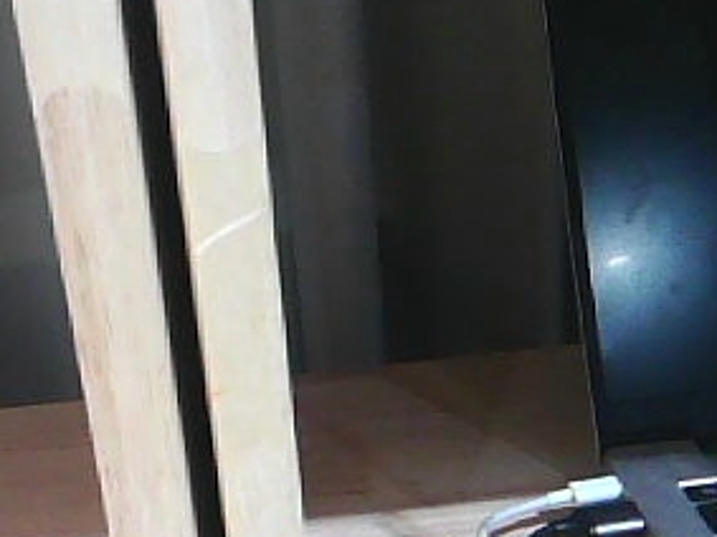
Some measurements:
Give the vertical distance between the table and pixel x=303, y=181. It's 7.8 centimeters up.
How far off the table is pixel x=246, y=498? Its height is 10.8 centimeters.
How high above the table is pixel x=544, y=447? Its height is 0.0 centimeters.
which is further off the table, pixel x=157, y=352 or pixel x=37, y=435 It's pixel x=157, y=352.
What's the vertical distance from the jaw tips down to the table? The tips are 16.3 centimeters up.
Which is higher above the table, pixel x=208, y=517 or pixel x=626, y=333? It's pixel x=208, y=517.
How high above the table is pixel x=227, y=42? It's 20.3 centimeters up.
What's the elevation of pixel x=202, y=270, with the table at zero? It's 16.0 centimeters up.
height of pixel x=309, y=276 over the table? It's 3.0 centimeters up.
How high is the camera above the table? It's 24.2 centimeters up.
